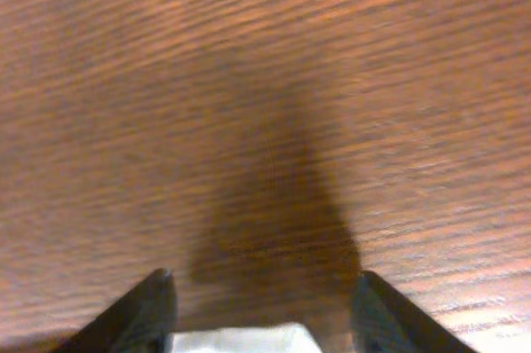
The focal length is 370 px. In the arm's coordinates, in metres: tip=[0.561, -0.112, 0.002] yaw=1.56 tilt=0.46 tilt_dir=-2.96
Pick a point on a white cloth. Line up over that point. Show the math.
White cloth: at (282, 342)
Where the gripper would land: (264, 279)
Error right in the image ≈ 0.004 m
Error up in the image ≈ -0.017 m
Image right, in the arm's axes = (cos(yaw), sin(yaw)) = (cos(1.56), sin(1.56)) = (0.011, 1.000)
Image up, in the arm's axes = (-sin(yaw), cos(yaw)) = (-1.000, 0.011)
Move = error right × image right + error up × image up = 0.004 × (0.011, 1.000) + (-0.017) × (-1.000, 0.011) = (0.017, 0.004) m
Goal = tip + move = (0.561, -0.112) + (0.017, 0.004) = (0.578, -0.108) m
Distance to move = √(0.017² + 0.004²) = 0.017 m
Lined up already (within 0.02 m)? 0.017 < 0.02, so yes
